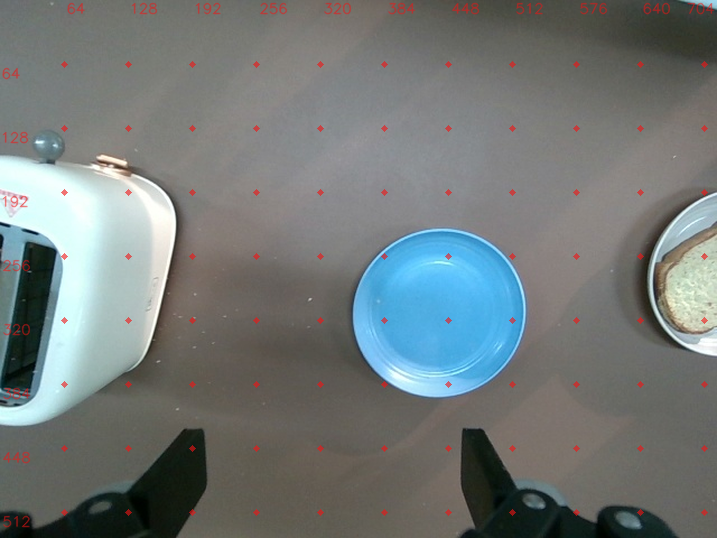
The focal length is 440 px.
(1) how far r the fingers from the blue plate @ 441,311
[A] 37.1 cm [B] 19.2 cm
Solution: [A]
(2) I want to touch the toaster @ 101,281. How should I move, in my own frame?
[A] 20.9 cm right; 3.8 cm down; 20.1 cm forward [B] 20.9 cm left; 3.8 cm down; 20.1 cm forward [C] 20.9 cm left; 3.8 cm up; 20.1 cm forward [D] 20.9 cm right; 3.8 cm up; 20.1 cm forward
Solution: [C]
